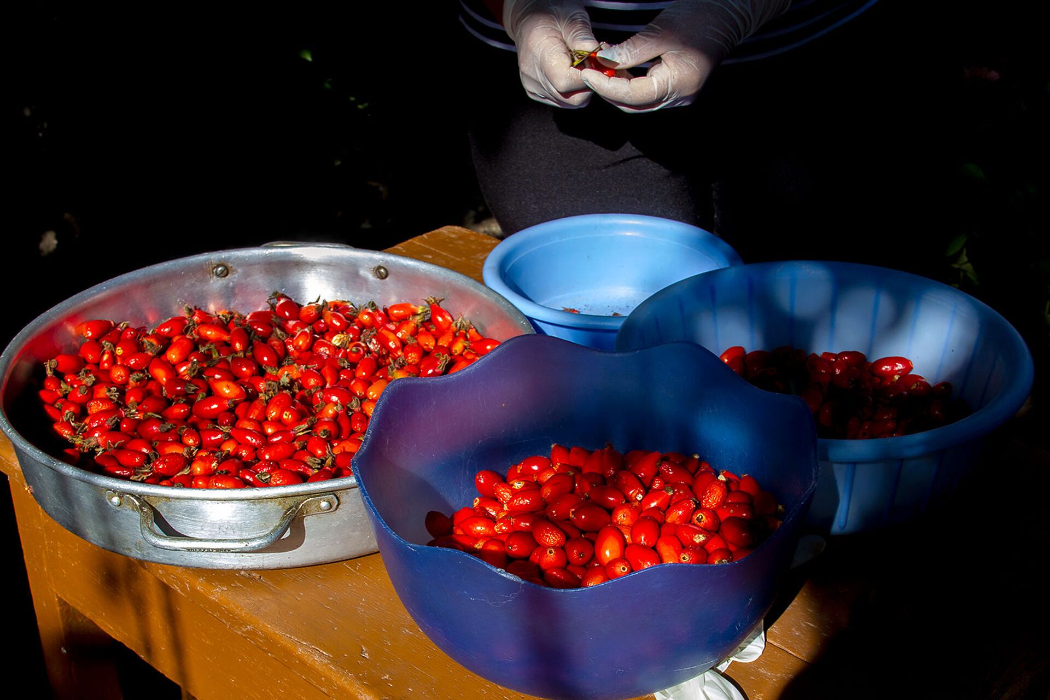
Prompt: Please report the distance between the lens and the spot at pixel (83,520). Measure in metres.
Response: ~0.895 metres

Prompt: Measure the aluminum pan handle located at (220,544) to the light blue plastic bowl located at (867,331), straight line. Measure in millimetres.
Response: ~492 millimetres

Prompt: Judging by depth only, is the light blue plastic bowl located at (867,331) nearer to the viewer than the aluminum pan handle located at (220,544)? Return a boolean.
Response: false

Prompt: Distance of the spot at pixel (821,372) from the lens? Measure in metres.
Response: ~0.995 metres

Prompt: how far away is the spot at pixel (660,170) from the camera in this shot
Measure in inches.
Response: ~49.2 inches

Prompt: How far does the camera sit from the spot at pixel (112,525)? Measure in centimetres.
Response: ~88.3 centimetres

